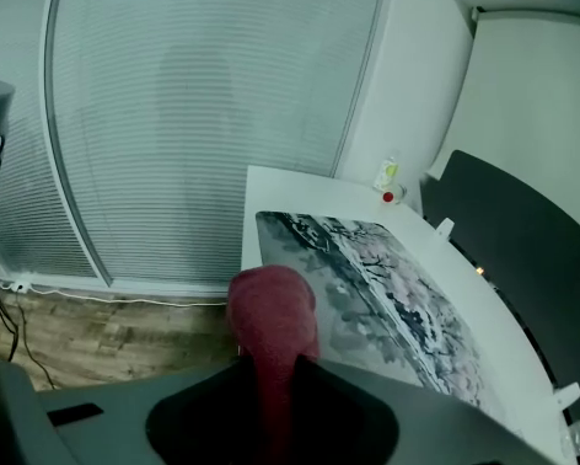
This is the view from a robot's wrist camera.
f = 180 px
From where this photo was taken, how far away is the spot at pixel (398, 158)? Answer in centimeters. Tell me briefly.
The estimated depth of the spot at pixel (398, 158) from the camera is 65.8 centimeters.
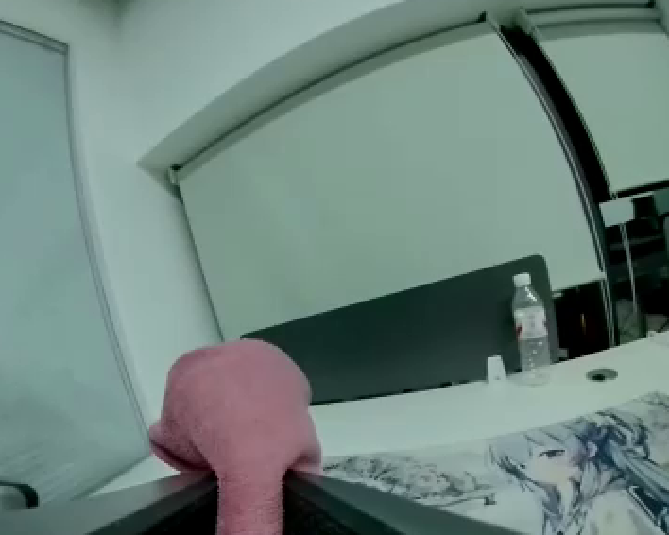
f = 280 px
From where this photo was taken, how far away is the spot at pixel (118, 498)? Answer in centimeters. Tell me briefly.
The estimated depth of the spot at pixel (118, 498) from the camera is 4.9 centimeters.
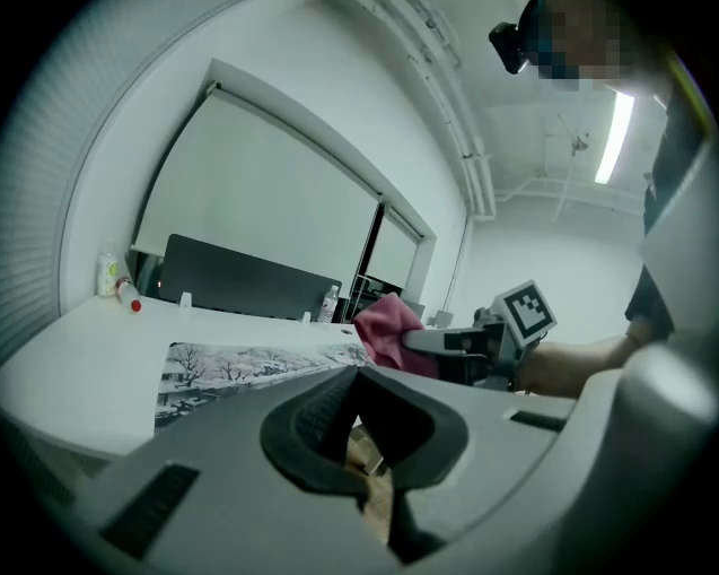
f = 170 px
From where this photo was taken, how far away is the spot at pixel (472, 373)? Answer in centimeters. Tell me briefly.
The estimated depth of the spot at pixel (472, 373) from the camera is 17.2 centimeters.
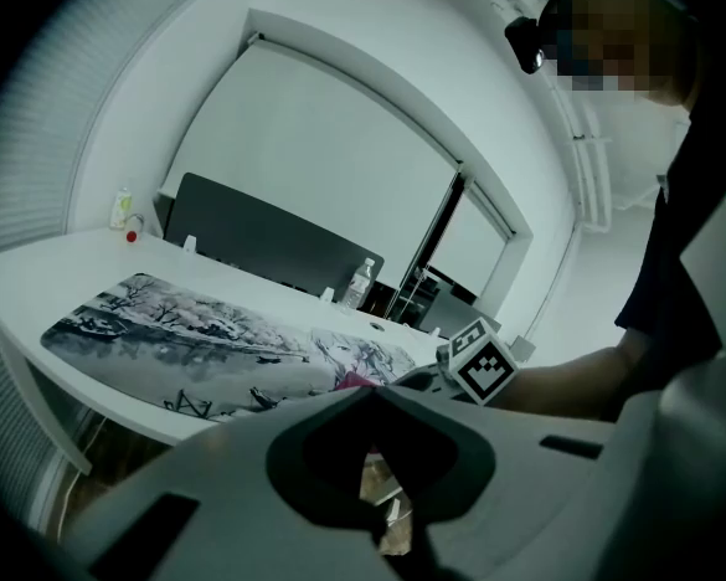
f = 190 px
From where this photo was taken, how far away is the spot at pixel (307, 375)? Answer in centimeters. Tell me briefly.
The estimated depth of the spot at pixel (307, 375) from the camera is 32.0 centimeters.
